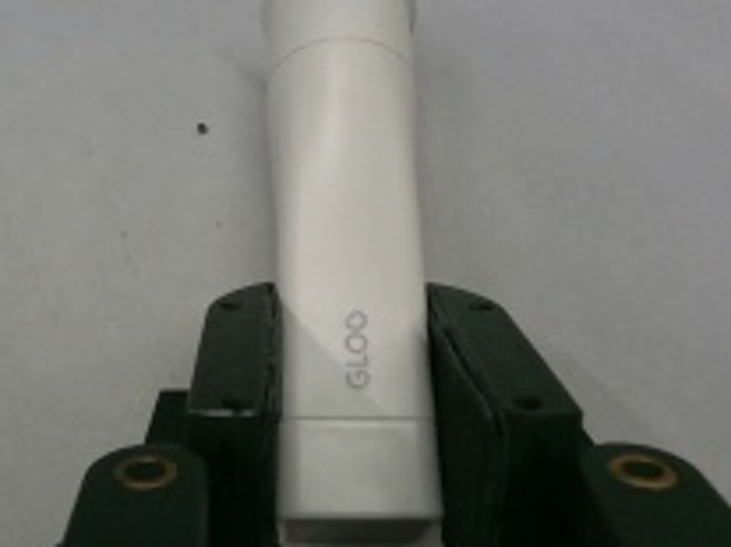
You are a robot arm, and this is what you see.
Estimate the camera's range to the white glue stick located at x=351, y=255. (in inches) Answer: Roughly 3.4 inches from the viewpoint.
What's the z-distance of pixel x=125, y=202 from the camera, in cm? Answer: Looks like 12.7 centimeters.
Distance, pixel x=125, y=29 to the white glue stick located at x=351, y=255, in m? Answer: I get 0.090 meters.
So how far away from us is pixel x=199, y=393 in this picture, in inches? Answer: 2.8 inches from the camera.
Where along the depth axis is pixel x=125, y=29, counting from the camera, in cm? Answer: That's 14.8 centimeters.
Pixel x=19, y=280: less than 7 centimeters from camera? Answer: No
